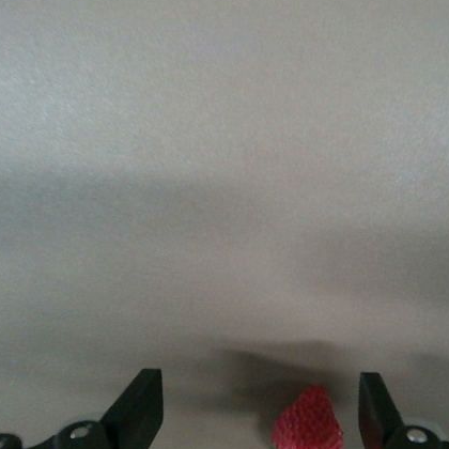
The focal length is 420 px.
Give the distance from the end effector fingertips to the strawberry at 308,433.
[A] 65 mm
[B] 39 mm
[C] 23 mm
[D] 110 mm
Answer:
C
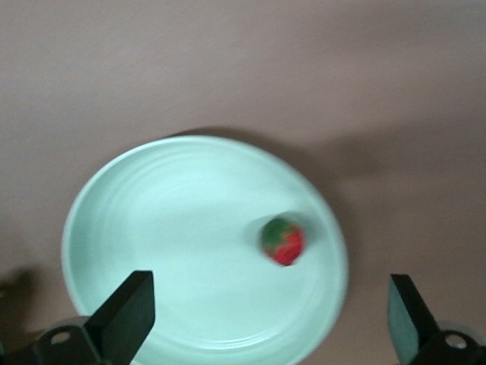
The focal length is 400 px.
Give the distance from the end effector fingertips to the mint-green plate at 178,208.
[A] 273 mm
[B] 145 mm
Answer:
B
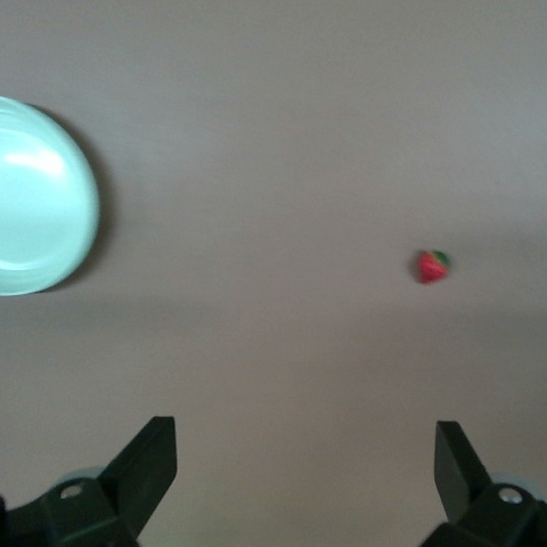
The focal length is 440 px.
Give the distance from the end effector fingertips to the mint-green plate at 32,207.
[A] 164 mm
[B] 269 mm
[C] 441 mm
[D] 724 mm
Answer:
C
